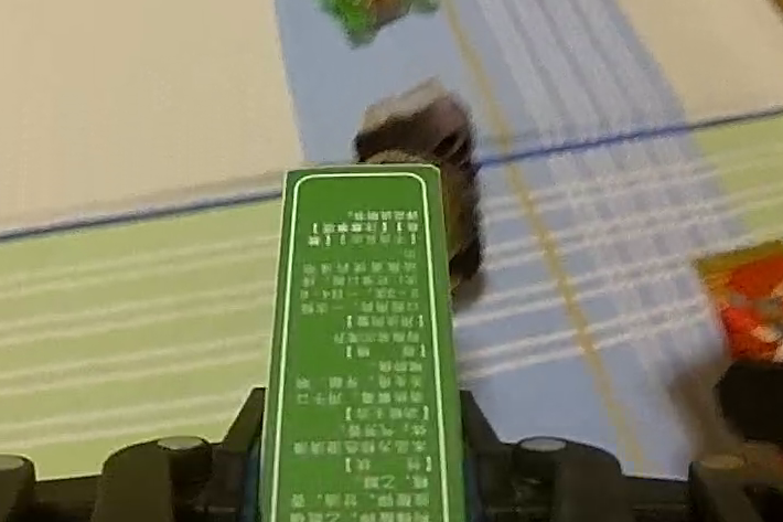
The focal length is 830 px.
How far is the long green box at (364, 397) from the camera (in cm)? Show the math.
Actual size ~ 3.0 cm
Edge pixels: (265, 402), (461, 394)
Apparent size = sqrt((461 - 265)**2 + (402 - 394)**2) = 196 px
Depth = focal length * actual size / apparent size = 830 * 3.0 / 196 = 12.7 cm
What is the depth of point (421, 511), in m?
0.109
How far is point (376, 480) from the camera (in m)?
0.112
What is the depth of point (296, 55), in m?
0.312
